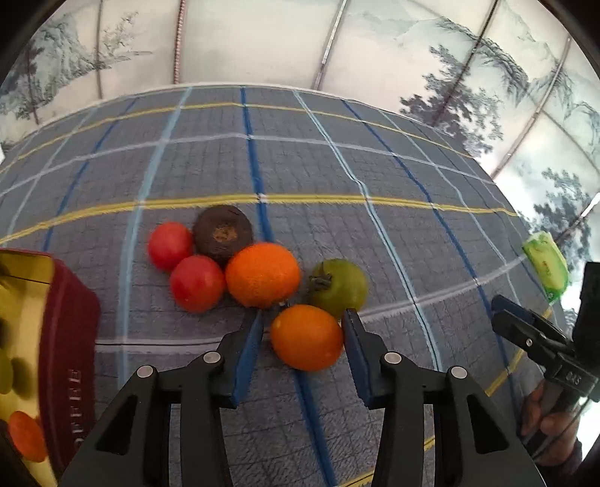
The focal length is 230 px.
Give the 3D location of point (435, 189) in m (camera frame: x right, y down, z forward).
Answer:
(0.193, -0.093, 0.282)

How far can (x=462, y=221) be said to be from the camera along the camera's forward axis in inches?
10.12

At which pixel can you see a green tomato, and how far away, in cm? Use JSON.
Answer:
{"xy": [339, 287], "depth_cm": 12.4}

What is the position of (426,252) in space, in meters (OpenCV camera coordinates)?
(0.122, -0.001, 0.200)

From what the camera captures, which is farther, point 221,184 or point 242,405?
point 221,184

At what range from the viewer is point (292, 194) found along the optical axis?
197mm

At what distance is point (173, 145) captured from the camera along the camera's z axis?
20.4 centimetres

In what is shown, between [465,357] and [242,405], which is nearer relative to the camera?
[242,405]

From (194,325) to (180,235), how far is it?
54mm

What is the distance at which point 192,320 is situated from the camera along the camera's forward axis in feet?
0.393

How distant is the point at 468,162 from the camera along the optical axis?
45.2cm

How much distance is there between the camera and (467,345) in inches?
5.97

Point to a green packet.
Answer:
[546, 266]

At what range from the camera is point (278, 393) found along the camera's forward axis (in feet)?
0.357

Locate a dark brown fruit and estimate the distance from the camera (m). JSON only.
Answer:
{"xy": [223, 232], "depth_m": 0.131}

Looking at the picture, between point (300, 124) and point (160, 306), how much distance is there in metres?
0.285

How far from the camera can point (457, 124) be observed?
68.5cm

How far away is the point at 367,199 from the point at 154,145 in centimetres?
24.1

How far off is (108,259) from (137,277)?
0.032m

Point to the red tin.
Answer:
(68, 360)
